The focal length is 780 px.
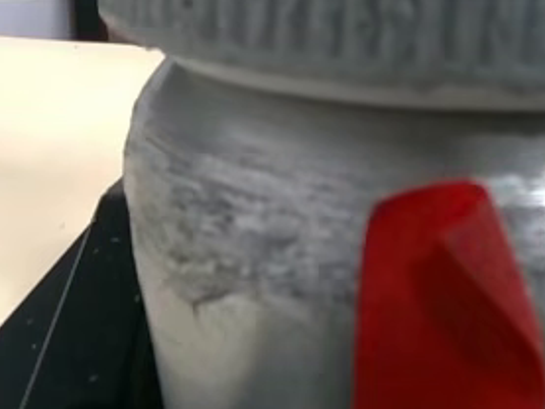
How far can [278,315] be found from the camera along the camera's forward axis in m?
0.057

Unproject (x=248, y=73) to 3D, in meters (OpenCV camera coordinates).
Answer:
(-0.002, -0.010, 0.057)

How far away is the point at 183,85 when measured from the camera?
6.1 cm

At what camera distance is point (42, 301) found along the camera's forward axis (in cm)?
7.1

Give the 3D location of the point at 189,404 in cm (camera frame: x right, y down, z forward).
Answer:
(-0.6, 1.5, 6.2)

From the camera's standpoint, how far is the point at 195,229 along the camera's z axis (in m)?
0.058

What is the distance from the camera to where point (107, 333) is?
0.066 metres

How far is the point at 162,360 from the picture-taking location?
0.064m

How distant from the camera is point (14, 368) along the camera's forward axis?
0.215ft

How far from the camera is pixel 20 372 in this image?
0.065 meters

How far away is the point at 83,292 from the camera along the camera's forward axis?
0.071 m
